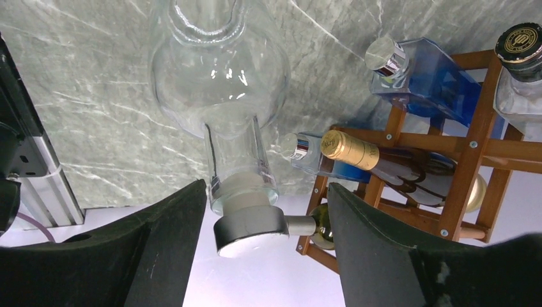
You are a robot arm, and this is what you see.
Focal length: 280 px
Pushing it away from the image centre, which direction does the wine rack at (509, 155) go: left or right? right
Which way should the wrist camera pan, right or left, to push the wine rack at (509, 155) out of the image soonest? left
